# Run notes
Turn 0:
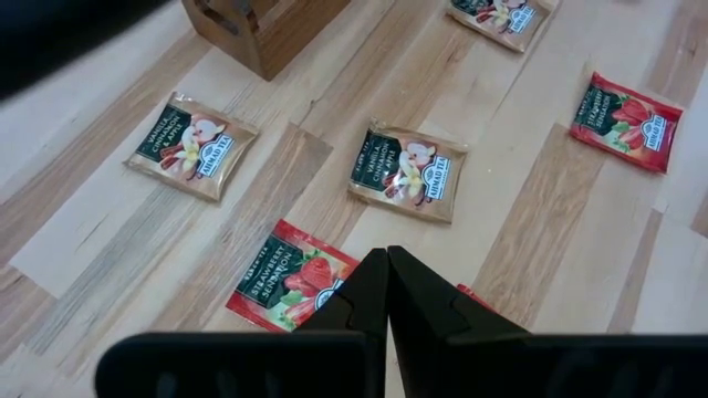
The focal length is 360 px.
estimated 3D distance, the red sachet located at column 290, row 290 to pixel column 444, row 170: 13.5 cm
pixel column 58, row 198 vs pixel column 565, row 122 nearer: pixel column 58, row 198
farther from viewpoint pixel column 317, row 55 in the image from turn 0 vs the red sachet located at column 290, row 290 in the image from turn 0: pixel column 317, row 55 in the image from turn 0
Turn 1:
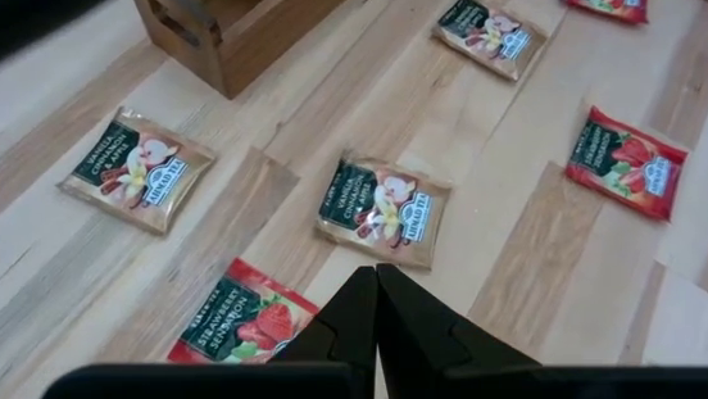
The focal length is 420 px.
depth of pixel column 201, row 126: 27.6 cm
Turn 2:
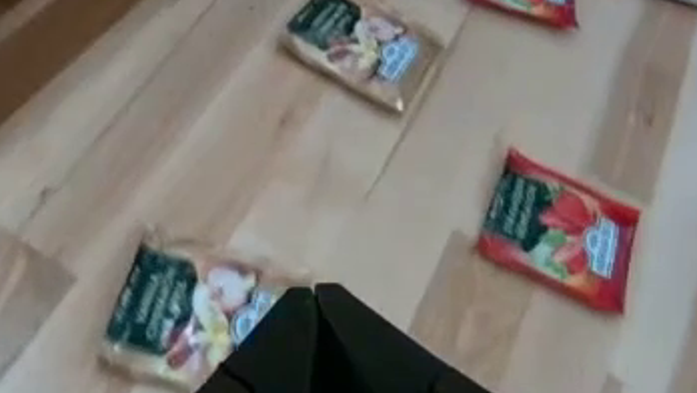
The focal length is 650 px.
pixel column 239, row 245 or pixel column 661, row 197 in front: pixel column 239, row 245
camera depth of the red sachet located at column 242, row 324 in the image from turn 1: 22.8 cm
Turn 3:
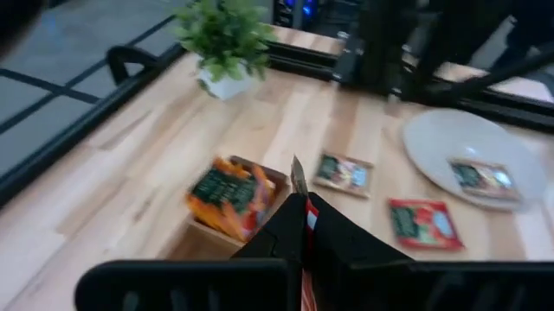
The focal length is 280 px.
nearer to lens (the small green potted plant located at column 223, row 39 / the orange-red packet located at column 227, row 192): the orange-red packet
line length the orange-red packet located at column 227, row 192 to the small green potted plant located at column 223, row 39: 24.5 cm
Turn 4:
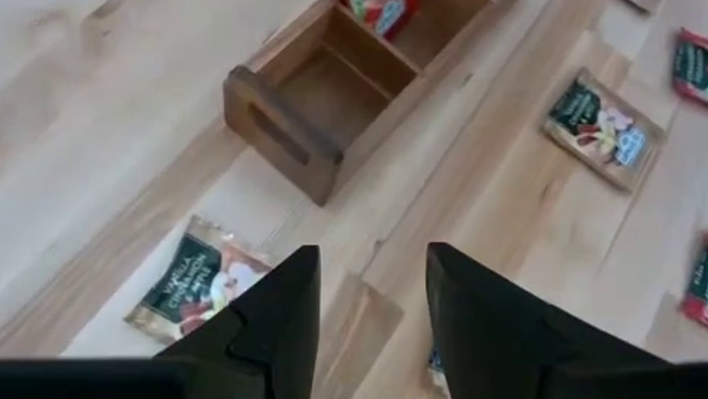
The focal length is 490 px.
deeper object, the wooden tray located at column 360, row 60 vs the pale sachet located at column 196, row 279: the wooden tray
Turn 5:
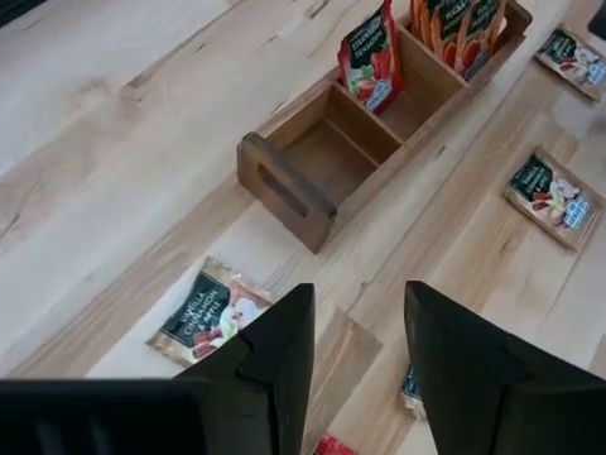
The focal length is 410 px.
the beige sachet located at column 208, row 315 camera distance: 25.8 cm
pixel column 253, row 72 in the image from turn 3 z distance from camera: 41.8 cm
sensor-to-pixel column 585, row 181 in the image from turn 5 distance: 33.8 cm
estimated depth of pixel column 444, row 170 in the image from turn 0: 25.8 cm
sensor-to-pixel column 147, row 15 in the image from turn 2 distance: 32.6 cm
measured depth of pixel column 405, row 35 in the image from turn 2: 36.7 cm
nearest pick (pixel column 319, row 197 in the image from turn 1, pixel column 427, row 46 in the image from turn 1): pixel column 319, row 197 in the image from turn 1
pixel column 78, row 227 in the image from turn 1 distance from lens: 24.0 cm
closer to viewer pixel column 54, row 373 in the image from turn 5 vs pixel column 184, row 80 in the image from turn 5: pixel column 54, row 373 in the image from turn 5
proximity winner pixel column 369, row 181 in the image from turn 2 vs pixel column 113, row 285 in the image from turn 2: pixel column 113, row 285 in the image from turn 2
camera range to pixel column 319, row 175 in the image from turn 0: 25.7 cm
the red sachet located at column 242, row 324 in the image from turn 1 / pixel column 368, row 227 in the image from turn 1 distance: 9.4 cm
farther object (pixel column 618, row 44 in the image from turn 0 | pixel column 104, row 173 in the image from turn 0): pixel column 618, row 44 in the image from turn 0
